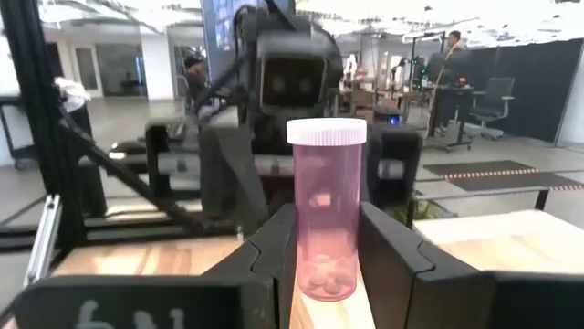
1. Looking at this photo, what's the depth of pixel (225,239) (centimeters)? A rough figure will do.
59
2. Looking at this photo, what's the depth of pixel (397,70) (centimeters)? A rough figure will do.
511
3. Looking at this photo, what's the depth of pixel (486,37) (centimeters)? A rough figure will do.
475
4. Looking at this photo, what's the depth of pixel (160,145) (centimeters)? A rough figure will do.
19
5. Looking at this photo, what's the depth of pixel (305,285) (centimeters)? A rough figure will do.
10
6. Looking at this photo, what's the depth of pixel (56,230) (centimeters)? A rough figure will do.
50
